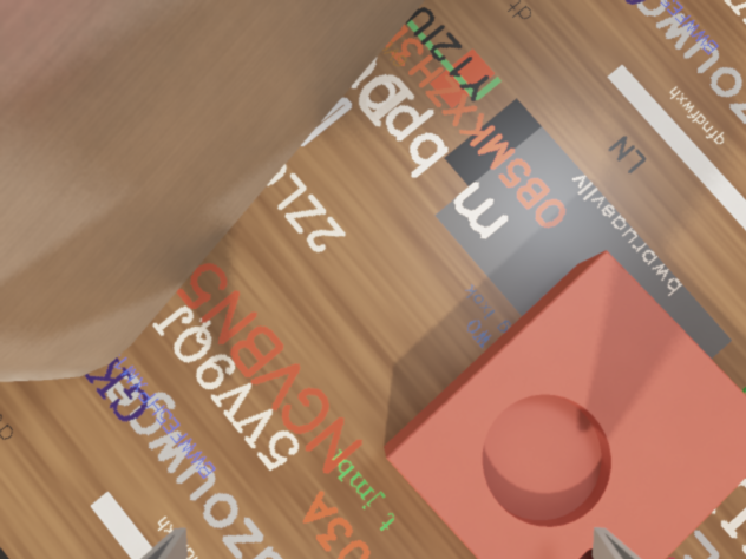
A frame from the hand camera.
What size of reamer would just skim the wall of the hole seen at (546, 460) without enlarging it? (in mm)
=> 35 millimeters
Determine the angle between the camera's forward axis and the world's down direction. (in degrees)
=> 7 degrees
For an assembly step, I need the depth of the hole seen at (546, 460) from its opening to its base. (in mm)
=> 8 millimeters
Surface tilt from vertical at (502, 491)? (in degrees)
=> 90 degrees
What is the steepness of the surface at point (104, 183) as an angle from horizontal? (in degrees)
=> 90 degrees
